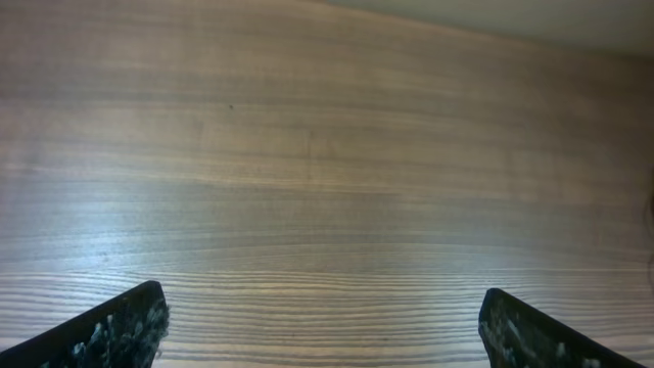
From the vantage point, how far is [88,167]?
17.22 inches

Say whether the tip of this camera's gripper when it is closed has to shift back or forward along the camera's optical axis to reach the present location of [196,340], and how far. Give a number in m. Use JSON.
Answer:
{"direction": "forward", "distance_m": 0.302}

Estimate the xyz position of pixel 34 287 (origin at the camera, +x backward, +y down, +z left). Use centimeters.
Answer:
(-37.9, 11.9, 33.9)

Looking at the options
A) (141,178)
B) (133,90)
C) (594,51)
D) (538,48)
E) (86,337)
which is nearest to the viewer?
(86,337)

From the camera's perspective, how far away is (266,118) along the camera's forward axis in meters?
0.523

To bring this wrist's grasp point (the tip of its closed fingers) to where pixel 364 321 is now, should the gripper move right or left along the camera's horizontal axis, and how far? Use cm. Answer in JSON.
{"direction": "right", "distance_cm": 5.1}

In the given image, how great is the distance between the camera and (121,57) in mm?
503

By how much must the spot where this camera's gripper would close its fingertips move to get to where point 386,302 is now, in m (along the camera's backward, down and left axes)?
(-0.371, 0.131, -0.084)

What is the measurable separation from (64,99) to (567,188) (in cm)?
84.7

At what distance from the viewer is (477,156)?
0.594m

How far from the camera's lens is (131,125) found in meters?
0.470

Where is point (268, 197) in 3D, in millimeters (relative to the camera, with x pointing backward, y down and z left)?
(-479, 18, 86)

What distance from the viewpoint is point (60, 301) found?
1.245 feet

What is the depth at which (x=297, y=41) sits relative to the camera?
0.590 m

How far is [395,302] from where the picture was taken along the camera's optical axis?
46.9 cm

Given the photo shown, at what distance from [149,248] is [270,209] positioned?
0.531 ft

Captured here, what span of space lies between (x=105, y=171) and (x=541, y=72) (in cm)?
84.4

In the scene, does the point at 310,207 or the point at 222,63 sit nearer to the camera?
the point at 310,207

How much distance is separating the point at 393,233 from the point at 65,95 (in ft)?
1.686

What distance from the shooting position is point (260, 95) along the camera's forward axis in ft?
1.754

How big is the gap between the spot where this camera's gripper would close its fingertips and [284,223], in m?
0.382

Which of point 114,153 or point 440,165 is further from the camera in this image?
point 440,165

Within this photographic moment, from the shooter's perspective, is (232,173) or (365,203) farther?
(365,203)

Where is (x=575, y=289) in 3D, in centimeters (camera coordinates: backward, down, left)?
(-54.6, 17.4, -41.3)

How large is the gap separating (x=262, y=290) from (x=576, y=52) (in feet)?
2.877

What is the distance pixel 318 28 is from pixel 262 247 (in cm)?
41.6

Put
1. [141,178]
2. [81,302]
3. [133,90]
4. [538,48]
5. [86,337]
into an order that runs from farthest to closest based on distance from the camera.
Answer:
[538,48], [133,90], [141,178], [81,302], [86,337]
